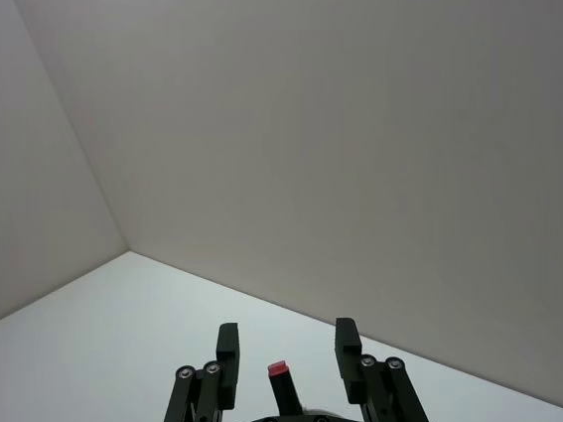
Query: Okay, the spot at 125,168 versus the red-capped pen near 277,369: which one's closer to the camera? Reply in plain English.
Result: Should be the red-capped pen near 277,369.
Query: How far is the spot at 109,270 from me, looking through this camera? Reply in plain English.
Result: 80.4 cm or so.
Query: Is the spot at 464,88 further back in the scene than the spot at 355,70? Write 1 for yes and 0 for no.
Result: 0
